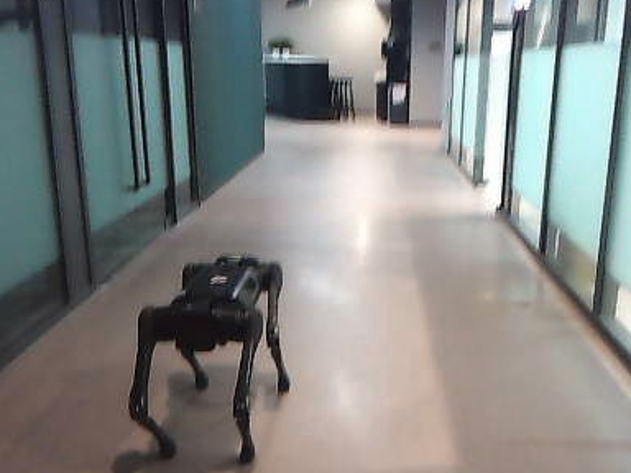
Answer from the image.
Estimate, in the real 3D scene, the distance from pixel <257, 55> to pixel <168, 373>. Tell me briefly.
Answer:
Somewhere around 4.92m.
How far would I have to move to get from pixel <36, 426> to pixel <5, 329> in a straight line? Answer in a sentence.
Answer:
I'd say 0.65m.
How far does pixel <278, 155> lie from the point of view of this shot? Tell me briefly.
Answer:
Depth: 7.42m.
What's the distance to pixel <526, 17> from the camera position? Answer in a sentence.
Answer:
It's about 4.72m away.
